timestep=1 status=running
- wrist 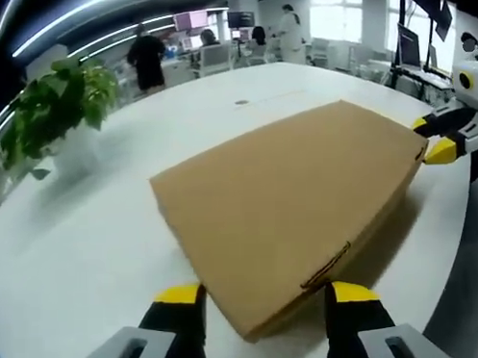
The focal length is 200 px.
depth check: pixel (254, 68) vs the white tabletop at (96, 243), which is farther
pixel (254, 68)
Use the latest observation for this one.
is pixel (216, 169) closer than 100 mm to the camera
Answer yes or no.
no
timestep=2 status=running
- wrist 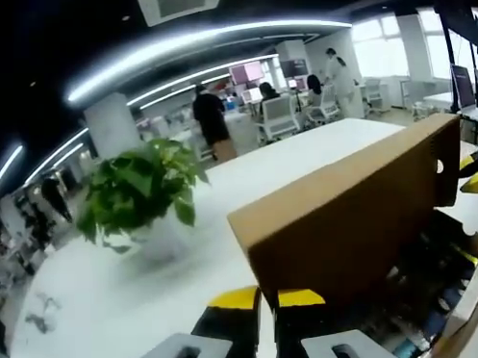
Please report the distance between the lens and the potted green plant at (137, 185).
333 mm
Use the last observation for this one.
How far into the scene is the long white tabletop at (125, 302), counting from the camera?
378 mm
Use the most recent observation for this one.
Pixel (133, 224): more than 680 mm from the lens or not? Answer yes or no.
no
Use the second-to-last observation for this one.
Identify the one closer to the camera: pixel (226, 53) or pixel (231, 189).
pixel (231, 189)
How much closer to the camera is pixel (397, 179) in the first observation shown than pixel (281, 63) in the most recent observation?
3206 mm
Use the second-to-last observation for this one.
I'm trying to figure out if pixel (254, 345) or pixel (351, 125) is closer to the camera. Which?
pixel (254, 345)
